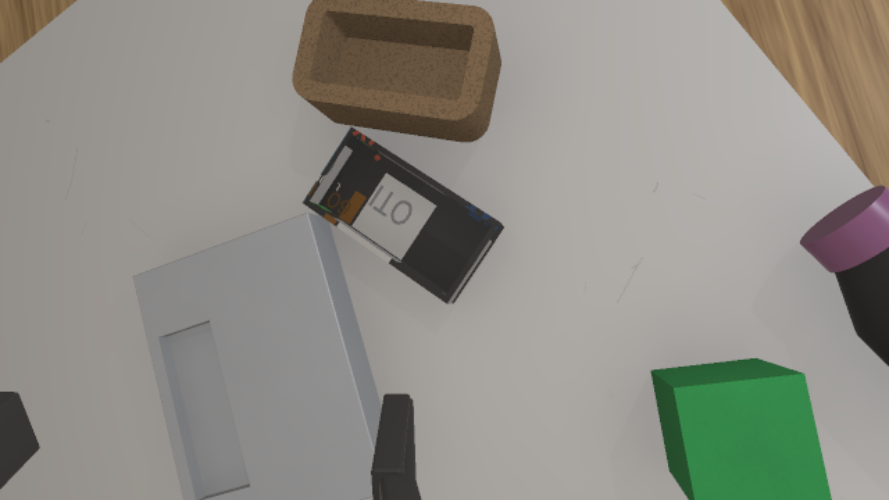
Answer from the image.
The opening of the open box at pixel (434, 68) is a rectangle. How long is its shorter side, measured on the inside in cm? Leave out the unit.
3.0

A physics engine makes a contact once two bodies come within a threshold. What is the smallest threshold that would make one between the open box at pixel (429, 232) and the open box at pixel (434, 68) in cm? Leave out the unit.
0.5

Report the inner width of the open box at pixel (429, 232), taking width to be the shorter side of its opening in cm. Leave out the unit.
3.4

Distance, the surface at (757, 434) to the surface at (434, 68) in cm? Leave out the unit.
18.4

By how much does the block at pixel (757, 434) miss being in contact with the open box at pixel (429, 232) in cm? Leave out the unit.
8.1

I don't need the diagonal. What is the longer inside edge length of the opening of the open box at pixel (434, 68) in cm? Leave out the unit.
6.4

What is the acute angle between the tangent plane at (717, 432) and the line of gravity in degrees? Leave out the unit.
90

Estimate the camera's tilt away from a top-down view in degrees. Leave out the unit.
12

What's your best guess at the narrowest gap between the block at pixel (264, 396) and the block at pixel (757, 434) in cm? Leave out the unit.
11.0

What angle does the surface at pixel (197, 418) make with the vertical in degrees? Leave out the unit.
90

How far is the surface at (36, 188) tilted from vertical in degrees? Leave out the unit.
90

